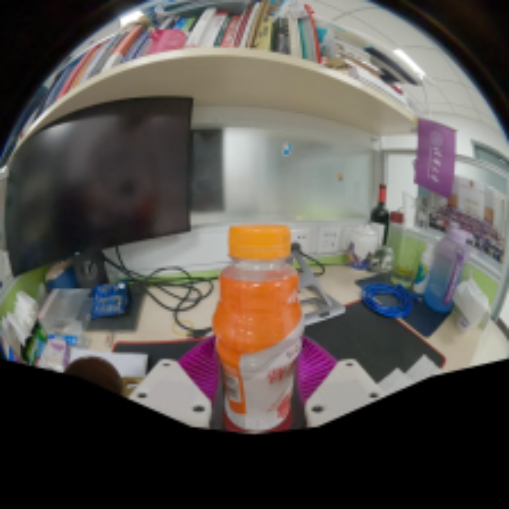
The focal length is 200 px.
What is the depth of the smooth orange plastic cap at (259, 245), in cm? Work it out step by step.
Actual size: about 1.4 cm
Edges: (259, 226), (259, 257)
Size in pixels = 257 - 226 = 31 px
Depth = focal length * actual size / size in pixels = 200 * 1.4 / 31 = 9.0 cm
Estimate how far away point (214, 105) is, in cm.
38.2
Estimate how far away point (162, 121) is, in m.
0.31
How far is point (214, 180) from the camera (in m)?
0.48
